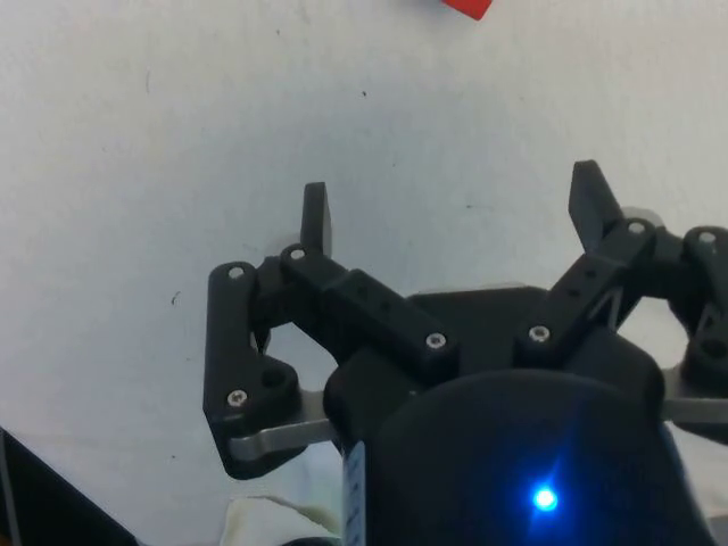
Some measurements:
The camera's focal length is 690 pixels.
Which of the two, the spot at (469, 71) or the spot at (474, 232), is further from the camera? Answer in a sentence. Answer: Between the spot at (469, 71) and the spot at (474, 232), the greater distance from the camera belongs to the spot at (474, 232).
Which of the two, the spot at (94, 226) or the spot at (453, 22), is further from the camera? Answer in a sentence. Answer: Between the spot at (94, 226) and the spot at (453, 22), the greater distance from the camera belongs to the spot at (94, 226).
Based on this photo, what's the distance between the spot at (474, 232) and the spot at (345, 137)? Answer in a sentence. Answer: The distance of the spot at (474, 232) from the spot at (345, 137) is about 11.4 centimetres.
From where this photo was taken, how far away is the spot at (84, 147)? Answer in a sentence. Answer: The depth of the spot at (84, 147) is 42.4 centimetres.
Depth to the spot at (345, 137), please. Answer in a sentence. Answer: The spot at (345, 137) appears at a camera distance of 41.8 centimetres.
